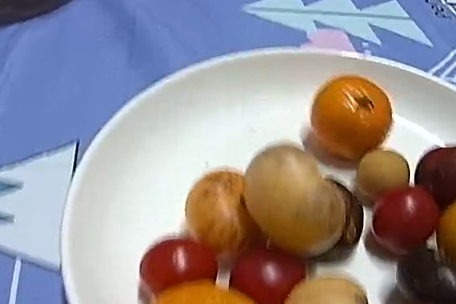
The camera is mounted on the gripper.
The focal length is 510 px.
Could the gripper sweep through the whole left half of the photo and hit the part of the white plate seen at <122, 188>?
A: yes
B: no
A

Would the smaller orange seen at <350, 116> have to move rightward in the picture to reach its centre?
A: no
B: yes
A

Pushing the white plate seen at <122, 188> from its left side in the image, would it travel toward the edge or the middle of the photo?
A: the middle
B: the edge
A

